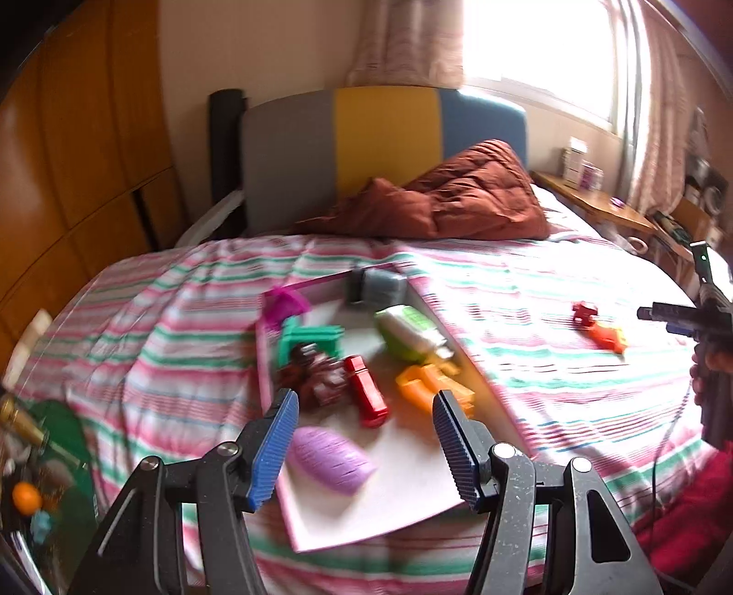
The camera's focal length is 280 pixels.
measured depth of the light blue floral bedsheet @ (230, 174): not visible
pixel of the flat pink-rimmed white tray: (412, 476)
